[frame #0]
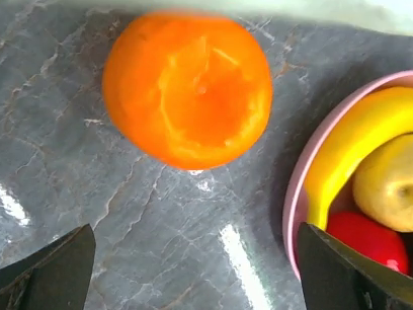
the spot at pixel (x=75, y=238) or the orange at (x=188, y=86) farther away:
the orange at (x=188, y=86)
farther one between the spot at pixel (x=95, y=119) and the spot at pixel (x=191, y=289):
the spot at pixel (x=191, y=289)
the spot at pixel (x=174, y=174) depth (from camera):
256 millimetres
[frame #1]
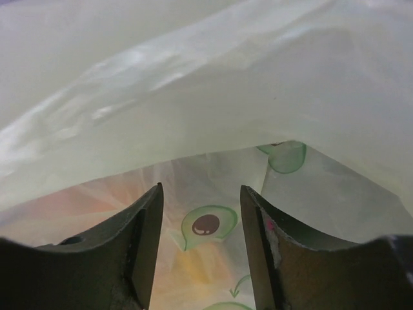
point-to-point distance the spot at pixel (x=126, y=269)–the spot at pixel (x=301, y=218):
169 millimetres
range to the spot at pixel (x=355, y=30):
166 millimetres
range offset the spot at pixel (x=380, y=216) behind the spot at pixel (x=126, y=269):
98 millimetres
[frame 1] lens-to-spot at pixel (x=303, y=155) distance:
192 millimetres
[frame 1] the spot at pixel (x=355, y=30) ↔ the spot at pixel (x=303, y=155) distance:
91 millimetres
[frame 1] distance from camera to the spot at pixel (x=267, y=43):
192 millimetres
